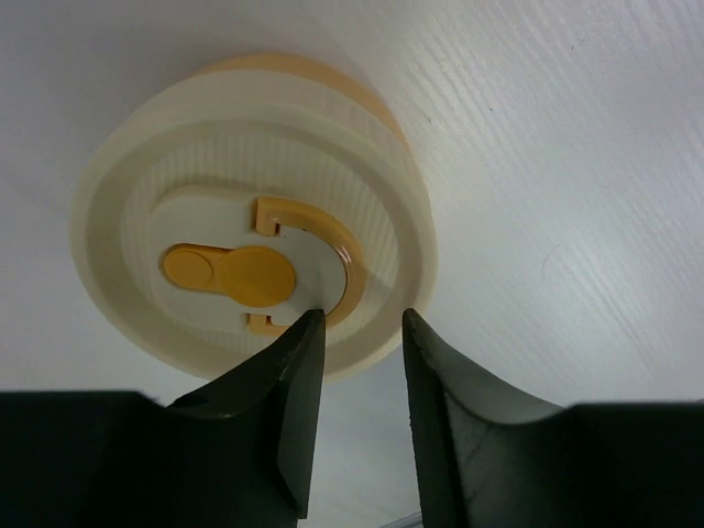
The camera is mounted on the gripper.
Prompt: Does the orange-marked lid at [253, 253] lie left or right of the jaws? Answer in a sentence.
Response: Compared with the jaws, the orange-marked lid at [253, 253] is off to the left.

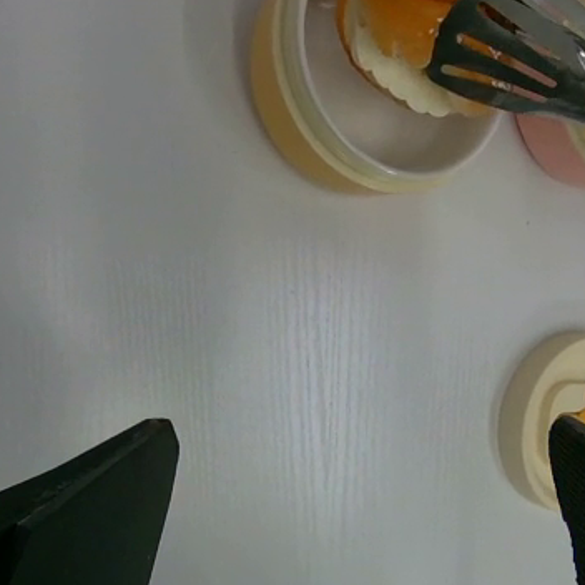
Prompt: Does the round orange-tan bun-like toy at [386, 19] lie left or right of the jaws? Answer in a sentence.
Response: Compared with the jaws, the round orange-tan bun-like toy at [386, 19] is off to the right.

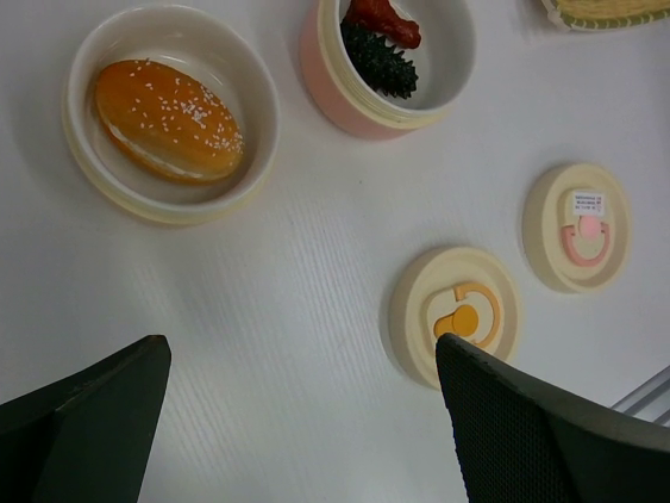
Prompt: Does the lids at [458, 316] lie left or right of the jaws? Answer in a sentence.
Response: Compared with the jaws, the lids at [458, 316] is off to the right.

